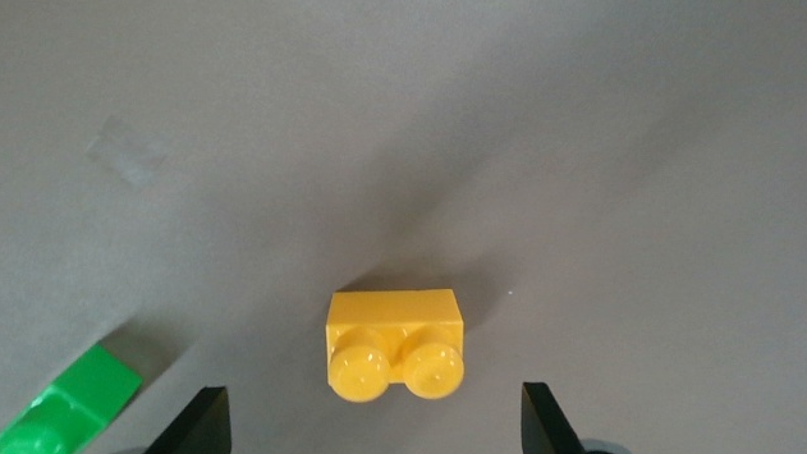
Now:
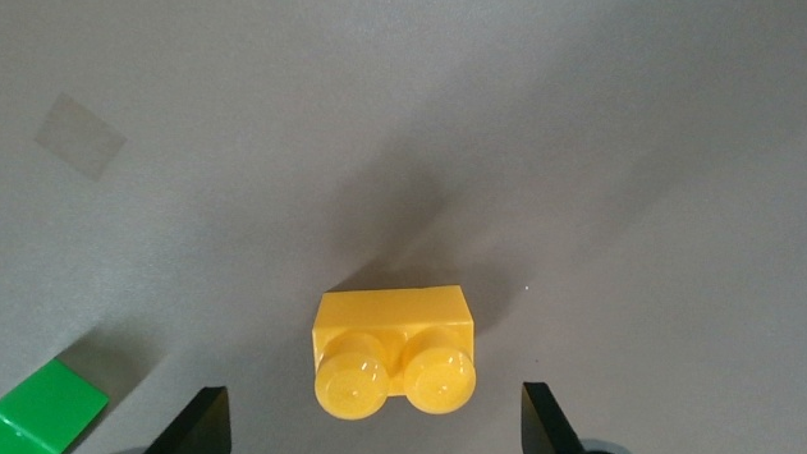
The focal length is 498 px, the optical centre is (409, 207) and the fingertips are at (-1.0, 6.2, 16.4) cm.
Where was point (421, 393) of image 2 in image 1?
[418, 381]
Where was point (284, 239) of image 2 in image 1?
[300, 245]
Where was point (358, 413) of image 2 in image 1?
[365, 396]
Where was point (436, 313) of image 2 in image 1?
[431, 314]
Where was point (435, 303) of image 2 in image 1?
[430, 305]
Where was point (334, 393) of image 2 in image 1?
[345, 379]
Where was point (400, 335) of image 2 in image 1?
[400, 331]
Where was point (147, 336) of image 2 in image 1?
[178, 326]
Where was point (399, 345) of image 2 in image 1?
[399, 340]
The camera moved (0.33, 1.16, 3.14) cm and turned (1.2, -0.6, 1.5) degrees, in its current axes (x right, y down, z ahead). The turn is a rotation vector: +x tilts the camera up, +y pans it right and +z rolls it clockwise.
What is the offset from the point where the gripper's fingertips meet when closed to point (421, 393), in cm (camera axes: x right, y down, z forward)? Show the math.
Same point in image 1: (418, 381)
Lens distortion: small
With the camera's turn undone = (418, 381) rotated by (-1.2, 0.6, -1.5) degrees = (428, 392)
Shift in x = 428 - 421 = 7 px, too small to triangulate
Estimated depth ~ 17.6 cm
Right of the camera = (x - centre x) * depth / focal length = (421 - 409) * 17.6 / 498 = 0.4 cm
Down from the camera = (y - centre y) * depth / focal length = (393 - 207) * 17.6 / 498 = 6.6 cm
Offset = (right, down, depth) - fingertips = (0.4, 6.6, 17.6) - (-1.0, 6.2, 16.4) = (1.4, 0.4, 1.2) cm
Between the fingers? maybe
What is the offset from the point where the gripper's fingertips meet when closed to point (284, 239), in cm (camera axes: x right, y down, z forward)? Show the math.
Same point in image 1: (300, 245)
Lens distortion: small
With the camera's turn undone = (300, 245) rotated by (-1.2, 0.6, -1.5) degrees = (306, 258)
Shift in x = 306 - 284 = 22 px
Pixels from centre = 306 - 409 = -103 px
Depth = (focal length * move right - pixels from centre * move ahead) / shift = (498 * 0.33 - (-103) * 3.14) / 22 = (164.34 - (-323.42)) / 22 = 487.76 / 22 = 22.2 cm
Right of the camera = (x - centre x) * depth / focal length = (284 - 409) * 22.2 / 498 = -5.6 cm
Down from the camera = (y - centre y) * depth / focal length = (239 - 207) * 22.2 / 498 = 1.4 cm
Offset = (right, down, depth) - fingertips = (-5.6, 1.4, 22.2) - (-1.0, 6.2, 16.4) = (-4.6, -4.8, 5.8) cm
Between the fingers? no
